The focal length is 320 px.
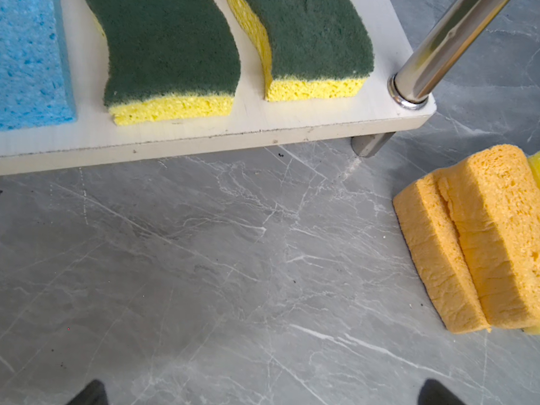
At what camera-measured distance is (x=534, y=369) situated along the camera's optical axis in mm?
248

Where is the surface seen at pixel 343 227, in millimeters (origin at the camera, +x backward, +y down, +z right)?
(-255, 19, 58)

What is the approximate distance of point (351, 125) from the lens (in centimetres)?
21.2

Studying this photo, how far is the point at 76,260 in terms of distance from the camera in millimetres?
203

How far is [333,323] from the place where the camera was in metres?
0.225

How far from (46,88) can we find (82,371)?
146 mm

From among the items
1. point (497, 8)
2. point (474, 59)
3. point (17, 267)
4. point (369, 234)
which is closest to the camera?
point (497, 8)

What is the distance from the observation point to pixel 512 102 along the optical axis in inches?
14.22

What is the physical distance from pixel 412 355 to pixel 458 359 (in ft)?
0.129

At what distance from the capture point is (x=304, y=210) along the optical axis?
25.3 centimetres

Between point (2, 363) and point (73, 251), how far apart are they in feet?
0.220

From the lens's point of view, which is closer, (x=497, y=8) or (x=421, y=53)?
(x=497, y=8)

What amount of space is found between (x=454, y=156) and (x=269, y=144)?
20.6 centimetres

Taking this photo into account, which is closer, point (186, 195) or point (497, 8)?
point (497, 8)

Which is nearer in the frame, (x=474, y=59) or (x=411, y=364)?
(x=411, y=364)

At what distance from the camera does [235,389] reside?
19.6 centimetres

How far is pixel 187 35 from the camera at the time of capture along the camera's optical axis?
0.566 feet

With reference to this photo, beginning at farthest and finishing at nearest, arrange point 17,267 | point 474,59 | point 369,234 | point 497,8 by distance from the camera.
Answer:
point 474,59 → point 369,234 → point 17,267 → point 497,8

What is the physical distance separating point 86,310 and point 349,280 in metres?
0.179

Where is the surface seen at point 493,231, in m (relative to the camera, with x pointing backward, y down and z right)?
(-0.207, 0.018, 0.143)

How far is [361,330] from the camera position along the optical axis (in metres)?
0.227

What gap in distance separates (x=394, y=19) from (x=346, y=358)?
9.53 inches

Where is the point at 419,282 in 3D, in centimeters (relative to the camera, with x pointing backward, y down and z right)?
(-25.2, 5.9, 11.8)
